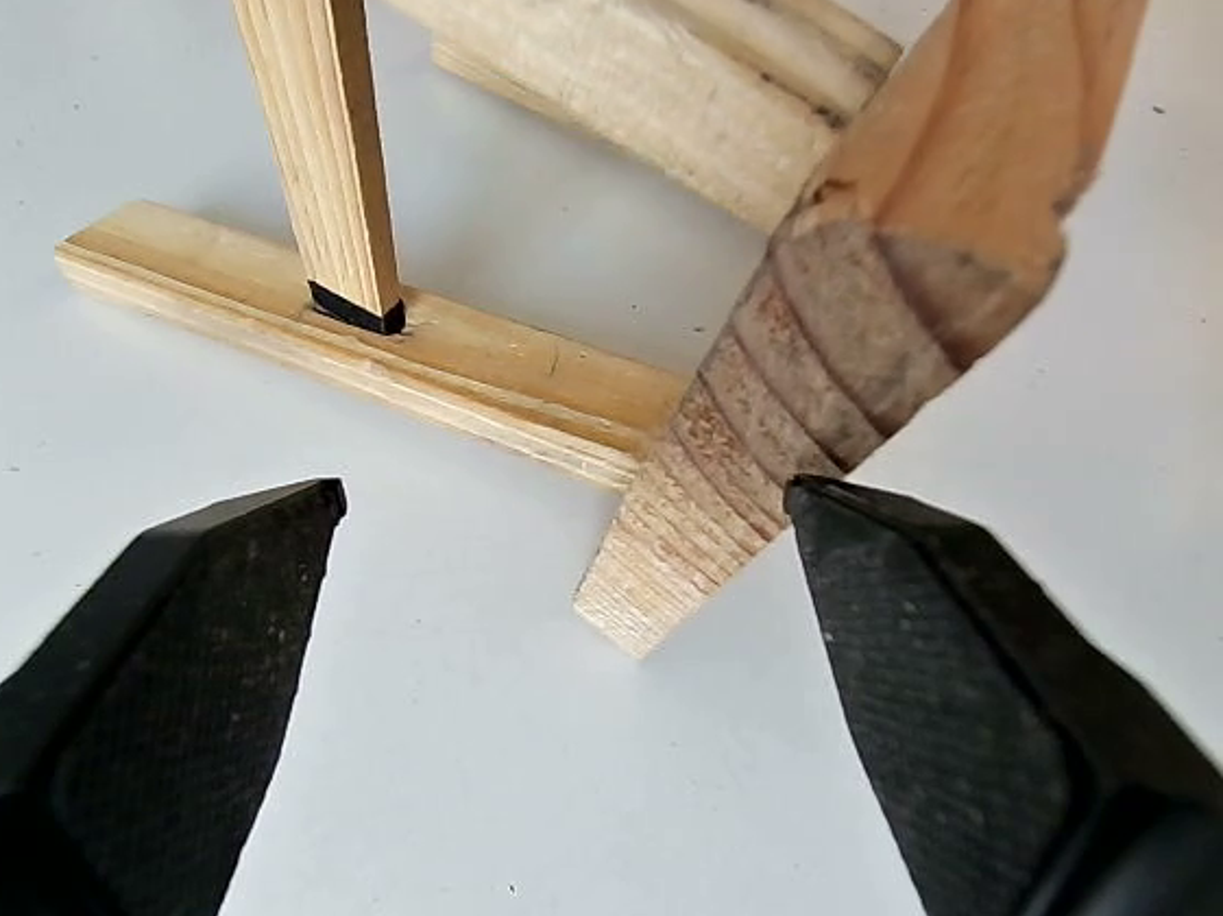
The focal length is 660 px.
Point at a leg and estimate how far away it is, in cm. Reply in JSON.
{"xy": [921, 245], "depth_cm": 6.5}
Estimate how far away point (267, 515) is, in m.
0.079
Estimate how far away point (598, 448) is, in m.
0.200
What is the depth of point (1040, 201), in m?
0.064
